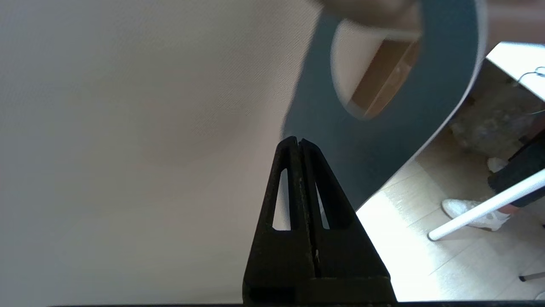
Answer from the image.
- real distance point x=173, y=160 to point x=456, y=163: 1.76 m
- real distance point x=449, y=153 to point x=452, y=133: 0.19 m
- real distance point x=509, y=262 to point x=220, y=42: 1.67 m
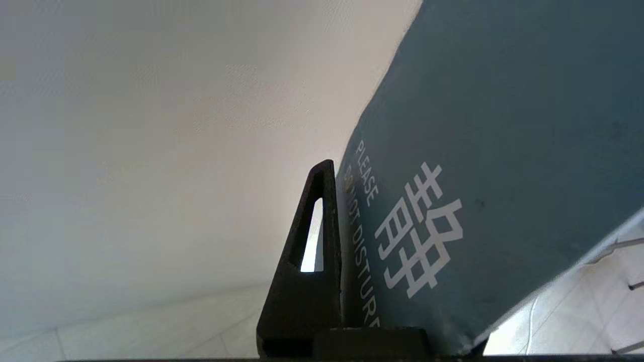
- real distance point x=134, y=318 to point x=175, y=328: 0.11 m
- real distance point x=253, y=292 to point x=547, y=329: 1.22 m
- real distance point x=565, y=336 to point x=43, y=347: 1.79 m
